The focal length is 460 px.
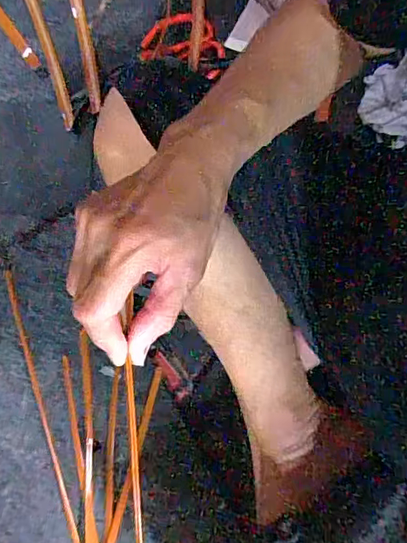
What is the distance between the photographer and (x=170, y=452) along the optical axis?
545 mm

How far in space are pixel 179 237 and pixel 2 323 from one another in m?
0.353

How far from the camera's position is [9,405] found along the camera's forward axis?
50.3cm

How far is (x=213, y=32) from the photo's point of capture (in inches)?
24.96

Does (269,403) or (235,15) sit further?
(235,15)

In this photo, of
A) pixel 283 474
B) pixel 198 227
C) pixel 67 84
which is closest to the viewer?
pixel 198 227

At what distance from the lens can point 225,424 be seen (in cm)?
56.0

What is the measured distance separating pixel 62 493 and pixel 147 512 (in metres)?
0.094

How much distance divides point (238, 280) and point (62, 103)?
1.183 ft

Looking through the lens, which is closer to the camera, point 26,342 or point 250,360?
point 250,360

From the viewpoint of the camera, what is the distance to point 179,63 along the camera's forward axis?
623mm

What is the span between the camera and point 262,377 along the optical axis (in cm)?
46.3

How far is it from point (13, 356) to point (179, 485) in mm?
236

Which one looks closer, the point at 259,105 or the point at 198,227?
the point at 198,227

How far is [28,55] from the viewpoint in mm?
600

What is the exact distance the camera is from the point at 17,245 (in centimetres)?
53.9

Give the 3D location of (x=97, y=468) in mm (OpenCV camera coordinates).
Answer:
(-118, 214, 510)

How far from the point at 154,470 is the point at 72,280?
0.341 meters

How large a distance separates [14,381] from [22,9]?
0.518m

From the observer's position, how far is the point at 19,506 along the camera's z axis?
19.35 inches

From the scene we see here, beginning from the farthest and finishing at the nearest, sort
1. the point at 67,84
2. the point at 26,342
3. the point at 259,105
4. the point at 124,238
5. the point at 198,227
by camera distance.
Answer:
the point at 67,84
the point at 26,342
the point at 259,105
the point at 198,227
the point at 124,238

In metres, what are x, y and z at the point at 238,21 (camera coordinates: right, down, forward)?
(0.048, -0.356, 0.638)

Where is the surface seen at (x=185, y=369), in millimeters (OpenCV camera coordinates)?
(-24, 116, 566)
